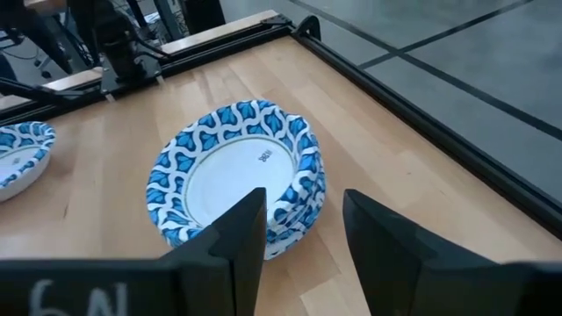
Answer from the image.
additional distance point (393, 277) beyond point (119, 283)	3.6 cm
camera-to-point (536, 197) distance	28.0 cm
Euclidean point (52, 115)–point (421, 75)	214.5 cm
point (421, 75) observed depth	202.6 cm
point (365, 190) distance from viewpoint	33.5 cm
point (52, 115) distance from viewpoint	57.2 cm
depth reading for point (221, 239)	6.6 cm
